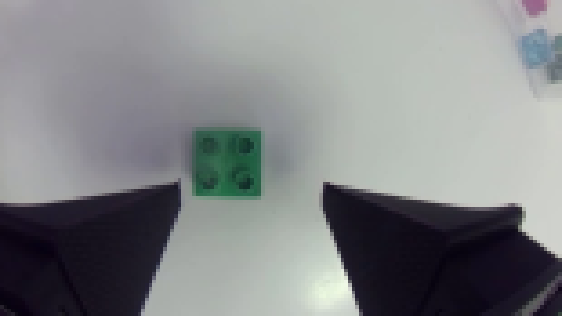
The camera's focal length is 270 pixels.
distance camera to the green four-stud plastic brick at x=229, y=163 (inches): 5
